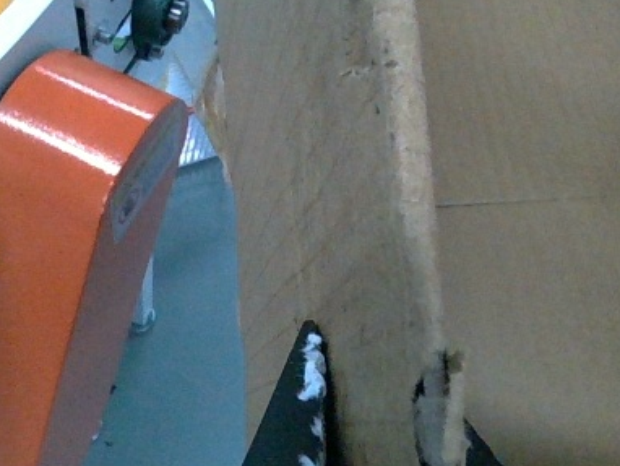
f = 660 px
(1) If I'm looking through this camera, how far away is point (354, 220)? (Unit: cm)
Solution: 7.9 cm
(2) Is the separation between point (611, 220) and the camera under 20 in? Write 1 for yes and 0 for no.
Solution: 1
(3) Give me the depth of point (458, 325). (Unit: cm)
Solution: 25.8 cm
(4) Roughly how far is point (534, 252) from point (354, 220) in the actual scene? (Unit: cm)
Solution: 20.5 cm
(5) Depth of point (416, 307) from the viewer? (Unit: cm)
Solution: 6.3 cm
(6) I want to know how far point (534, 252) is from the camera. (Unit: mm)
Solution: 266 mm
